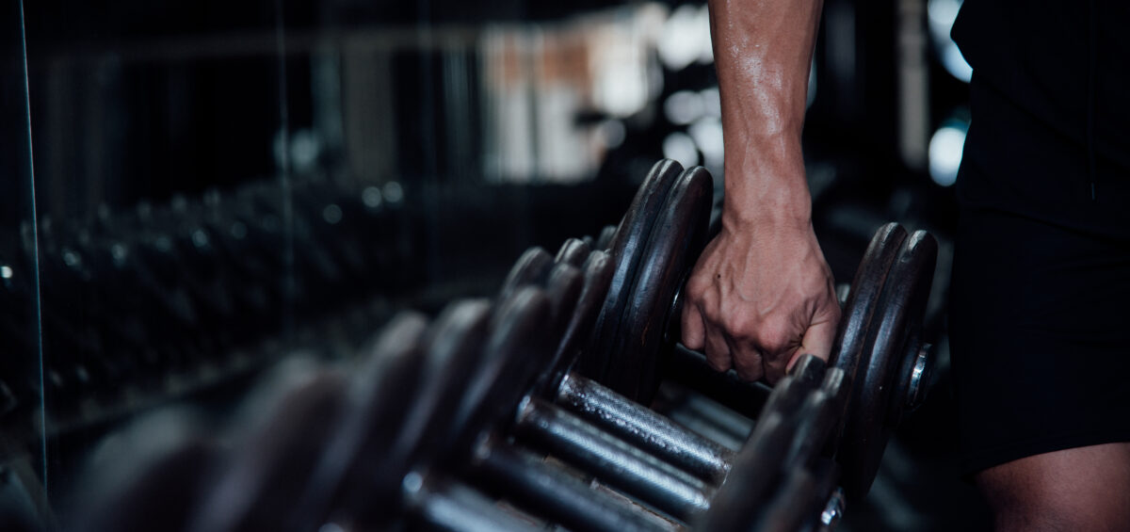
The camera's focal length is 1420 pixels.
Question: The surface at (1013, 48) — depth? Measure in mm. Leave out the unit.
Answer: 1062

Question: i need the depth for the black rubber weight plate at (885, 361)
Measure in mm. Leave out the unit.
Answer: 942

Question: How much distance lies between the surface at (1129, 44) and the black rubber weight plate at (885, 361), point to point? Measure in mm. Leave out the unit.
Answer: 298

